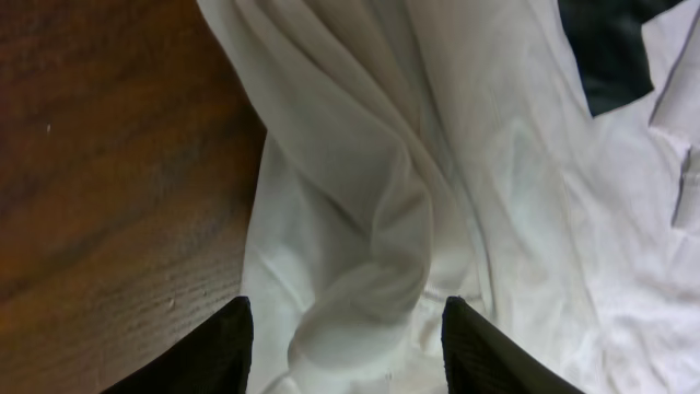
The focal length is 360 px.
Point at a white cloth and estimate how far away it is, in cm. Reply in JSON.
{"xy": [451, 186], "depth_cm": 11.0}
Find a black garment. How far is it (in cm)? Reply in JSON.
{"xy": [602, 22], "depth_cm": 11.1}
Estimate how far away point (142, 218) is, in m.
0.124
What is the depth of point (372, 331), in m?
0.094
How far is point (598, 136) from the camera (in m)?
0.118
